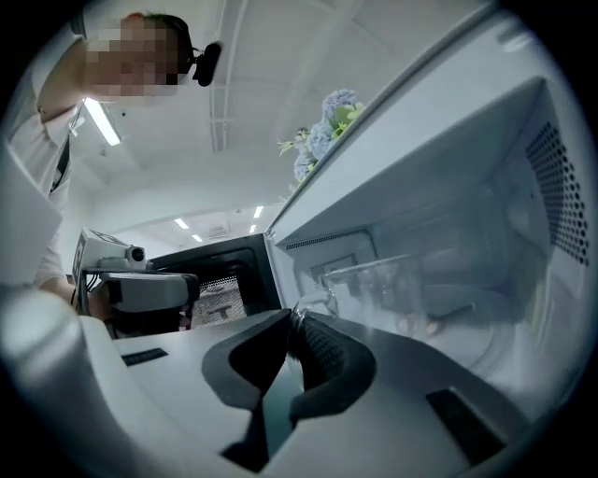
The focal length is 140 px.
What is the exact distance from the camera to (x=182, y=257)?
0.626 feet

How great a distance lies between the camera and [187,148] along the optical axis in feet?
6.642

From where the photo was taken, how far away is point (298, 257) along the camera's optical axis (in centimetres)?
25.1

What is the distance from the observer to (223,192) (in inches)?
93.36

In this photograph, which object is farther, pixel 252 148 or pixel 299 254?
pixel 252 148

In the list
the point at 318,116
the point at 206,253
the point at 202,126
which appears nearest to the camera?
the point at 206,253

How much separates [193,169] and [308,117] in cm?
247.4

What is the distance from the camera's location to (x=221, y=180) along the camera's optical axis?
236.1cm

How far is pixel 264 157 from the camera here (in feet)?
8.962

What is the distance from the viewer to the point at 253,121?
212.7 centimetres

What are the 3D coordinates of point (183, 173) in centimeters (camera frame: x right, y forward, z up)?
(-212.5, 206.4, 122.1)

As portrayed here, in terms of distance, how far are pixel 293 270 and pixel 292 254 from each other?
2.8 cm

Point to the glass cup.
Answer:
(379, 284)

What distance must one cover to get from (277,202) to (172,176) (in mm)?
2127

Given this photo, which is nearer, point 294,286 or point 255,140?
point 294,286

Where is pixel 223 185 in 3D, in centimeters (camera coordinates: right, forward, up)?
(-138.4, 237.3, 99.9)

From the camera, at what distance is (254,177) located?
2627 mm

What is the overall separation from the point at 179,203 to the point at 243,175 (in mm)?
1298
